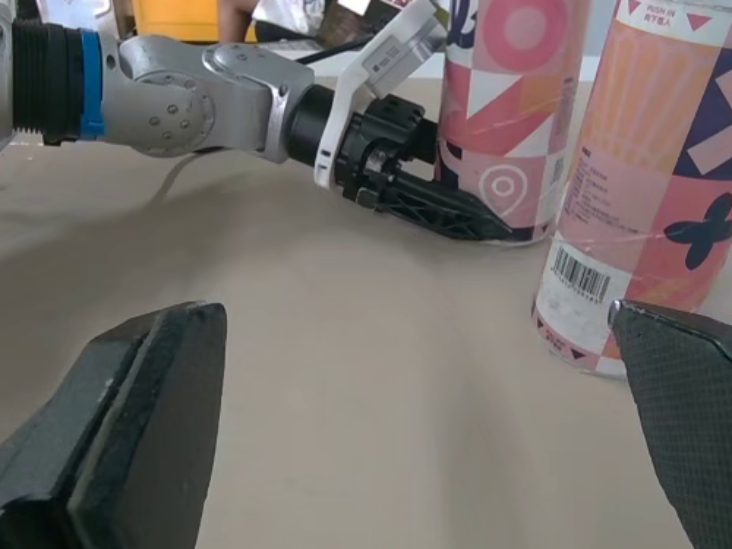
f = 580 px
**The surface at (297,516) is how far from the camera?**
Around 18.1 centimeters

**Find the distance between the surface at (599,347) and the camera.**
Around 23.6 centimeters

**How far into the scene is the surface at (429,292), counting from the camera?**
Around 28.3 centimeters

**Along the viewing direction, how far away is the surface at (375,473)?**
Around 19.6 centimeters

